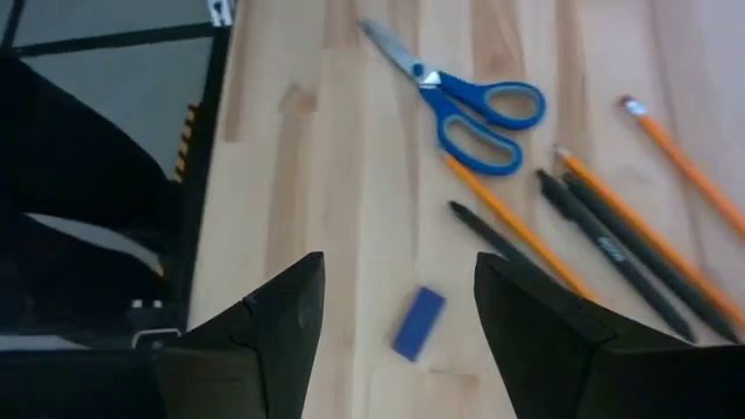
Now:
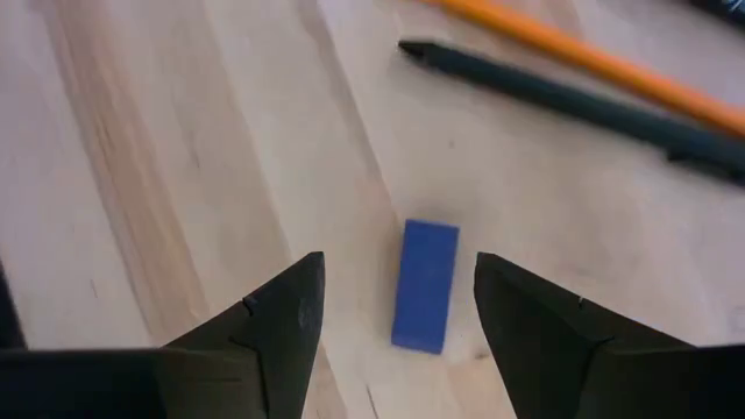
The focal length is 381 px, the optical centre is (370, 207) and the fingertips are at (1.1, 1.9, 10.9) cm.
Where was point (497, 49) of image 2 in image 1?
[495, 222]
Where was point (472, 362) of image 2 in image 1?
[428, 373]
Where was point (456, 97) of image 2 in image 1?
[470, 238]
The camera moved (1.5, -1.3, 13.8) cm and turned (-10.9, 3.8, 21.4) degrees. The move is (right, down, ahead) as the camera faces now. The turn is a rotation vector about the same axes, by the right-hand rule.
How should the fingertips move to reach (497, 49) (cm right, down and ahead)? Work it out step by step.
In image 1: (495, 222)
Lens distortion: small
Corrected for the turn = (495, 222) rotated by (10.9, -3.8, -21.4) degrees = (454, 109)
Parallax in y = 109 - 49 = 60 px
Pixels from centre = 109 - 207 = -98 px
Depth = (focal length * move down - pixels from centre * move ahead) / parallax = (381 * (-1.3) - (-98) * 13.8) / 60 = (-495.3 - (-1352.4)) / 60 = 857.1 / 60 = 14.3 cm
Right of the camera = (x - centre x) * depth / focal length = (497 - 370) * 14.3 / 381 = 4.8 cm
Down from the camera = (y - centre y) * depth / focal length = (49 - 207) * 14.3 / 381 = -5.9 cm
Offset = (right, down, depth) - fingertips = (4.8, -5.9, 14.3) - (1.1, 1.9, 10.9) = (3.7, -7.8, 3.4) cm
Between the fingers? no
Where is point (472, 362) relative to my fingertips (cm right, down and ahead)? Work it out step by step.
In image 1: (428, 373)
Lens distortion: small
Corrected for the turn = (428, 373) rotated by (10.9, -3.8, -21.4) degrees = (440, 267)
Parallax in y = 267 - 362 = -95 px
Pixels from centre = 267 - 207 = 60 px
Depth = (focal length * move down - pixels from centre * move ahead) / parallax = (381 * (-1.3) - 60 * 13.8) / (-95) = (-495.3 - 828) / (-95) = -1323.3 / (-95) = 13.9 cm
Right of the camera = (x - centre x) * depth / focal length = (472 - 370) * 13.9 / 381 = 3.7 cm
Down from the camera = (y - centre y) * depth / focal length = (362 - 207) * 13.9 / 381 = 5.7 cm
Offset = (right, down, depth) - fingertips = (3.7, 5.7, 13.9) - (1.1, 1.9, 10.9) = (2.6, 3.8, 3.0) cm
Between the fingers? no
